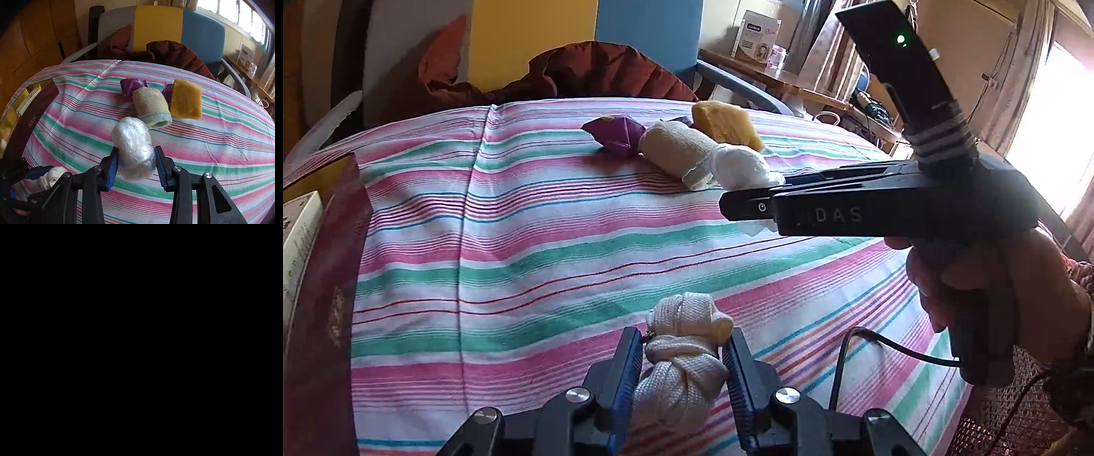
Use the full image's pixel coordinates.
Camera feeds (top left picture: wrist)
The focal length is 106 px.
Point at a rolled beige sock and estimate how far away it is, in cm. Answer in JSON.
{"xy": [151, 107], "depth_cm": 15.5}
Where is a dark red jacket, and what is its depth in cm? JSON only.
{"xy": [172, 53], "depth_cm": 40.6}
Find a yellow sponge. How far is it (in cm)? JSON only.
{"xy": [186, 101], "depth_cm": 15.8}
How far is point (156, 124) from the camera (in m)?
0.17
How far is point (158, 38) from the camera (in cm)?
61.8
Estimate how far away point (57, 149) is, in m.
0.15
